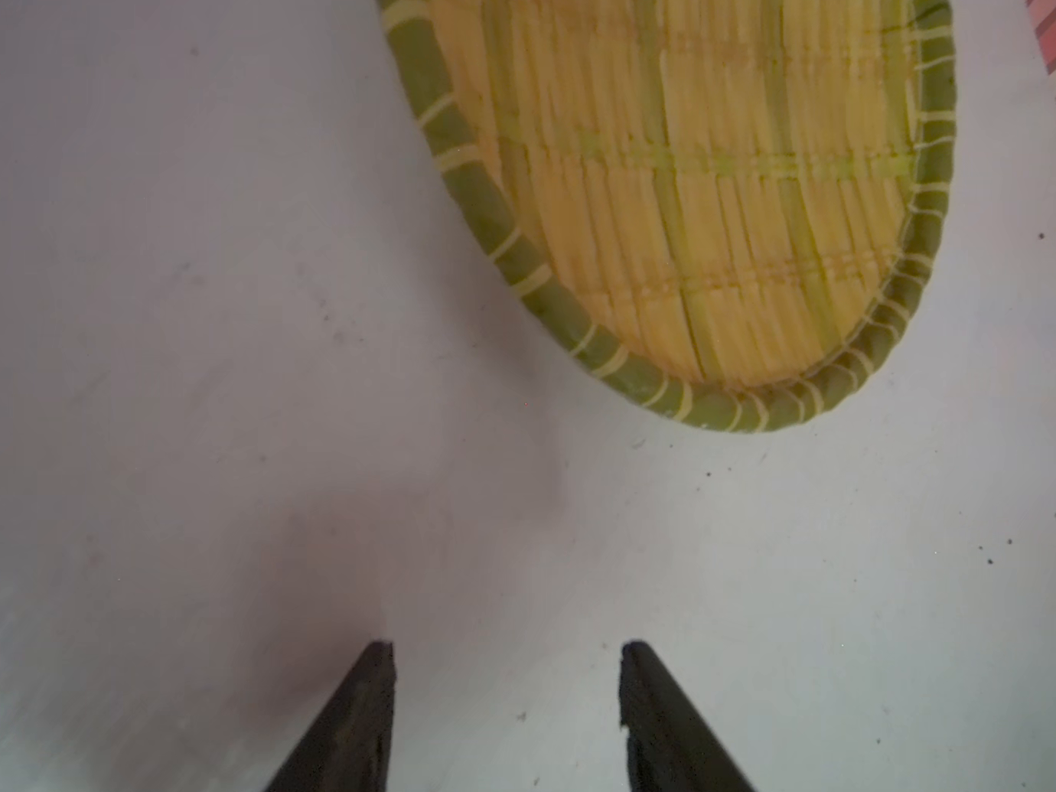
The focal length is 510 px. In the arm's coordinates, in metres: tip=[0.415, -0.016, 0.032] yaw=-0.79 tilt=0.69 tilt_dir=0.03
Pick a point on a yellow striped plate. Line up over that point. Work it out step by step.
Yellow striped plate: pixel (683, 153)
Where the gripper would land: (469, 638)
Offset right in the image: about 0.052 m
Offset up in the image: about 0.103 m
Image right, in the arm's axes = (cos(yaw), sin(yaw)) = (cos(-0.79), sin(-0.79)) = (0.704, -0.710)
Image up, in the arm's axes = (-sin(yaw), cos(yaw)) = (0.710, 0.704)
Move = offset right * image right + offset up * image up = 0.052 * (0.704, -0.710) + 0.103 * (0.710, 0.704) = (0.110, 0.036) m
Goal = tip + move = (0.415, -0.016) + (0.110, 0.036) = (0.525, 0.020) m
Length of the move = sqrt(0.110^2 + 0.036^2) = 0.116 m
Already lined up (within 0.02 m)? 0.116 >= 0.02, so no
